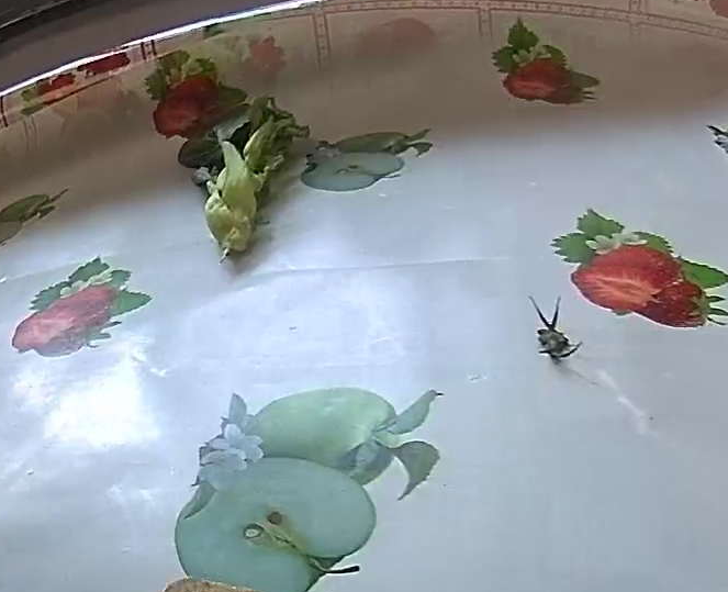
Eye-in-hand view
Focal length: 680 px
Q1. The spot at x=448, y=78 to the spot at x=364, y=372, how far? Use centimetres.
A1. They're about 32.1 cm apart.

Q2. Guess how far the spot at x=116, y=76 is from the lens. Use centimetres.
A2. 44.9 cm, roughly.

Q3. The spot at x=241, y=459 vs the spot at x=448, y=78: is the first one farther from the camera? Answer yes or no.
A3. no

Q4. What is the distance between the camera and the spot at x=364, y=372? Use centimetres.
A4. 24.3 cm, roughly.

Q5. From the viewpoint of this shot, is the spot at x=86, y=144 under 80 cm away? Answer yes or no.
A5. yes

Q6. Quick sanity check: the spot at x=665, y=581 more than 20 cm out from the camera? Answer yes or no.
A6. no

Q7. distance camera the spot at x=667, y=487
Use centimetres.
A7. Around 18.4 cm.

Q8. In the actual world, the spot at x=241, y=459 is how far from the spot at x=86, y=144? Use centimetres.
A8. 39.4 cm or so.

